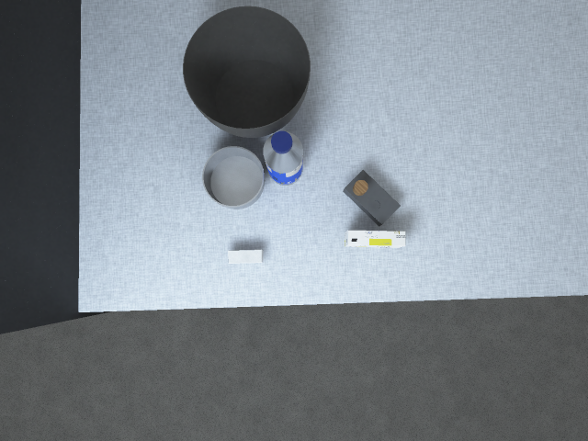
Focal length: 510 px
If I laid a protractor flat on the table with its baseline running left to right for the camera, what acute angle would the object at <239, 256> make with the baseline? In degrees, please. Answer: 2
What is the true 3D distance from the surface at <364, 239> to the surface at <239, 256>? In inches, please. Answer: 8.2
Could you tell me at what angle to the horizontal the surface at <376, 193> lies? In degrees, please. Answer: 0
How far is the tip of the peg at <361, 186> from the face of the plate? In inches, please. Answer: 0.9
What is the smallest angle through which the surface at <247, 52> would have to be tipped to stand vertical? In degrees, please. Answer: 19
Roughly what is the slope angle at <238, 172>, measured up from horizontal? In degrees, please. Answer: 0
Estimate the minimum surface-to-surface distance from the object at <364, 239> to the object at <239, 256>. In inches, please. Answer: 5.6
